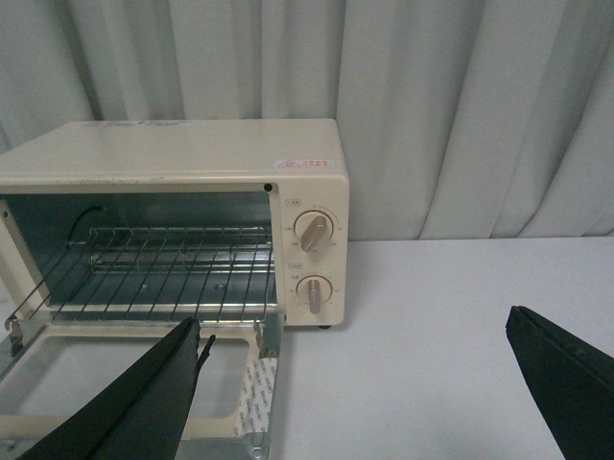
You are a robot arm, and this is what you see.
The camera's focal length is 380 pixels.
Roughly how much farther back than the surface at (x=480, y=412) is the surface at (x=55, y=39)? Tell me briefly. Around 83 mm, I think.
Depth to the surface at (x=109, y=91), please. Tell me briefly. Somewhere near 494 mm.
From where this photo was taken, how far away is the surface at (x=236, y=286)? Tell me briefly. It's about 459 mm away.
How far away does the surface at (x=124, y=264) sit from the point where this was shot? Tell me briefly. Its depth is about 487 mm.
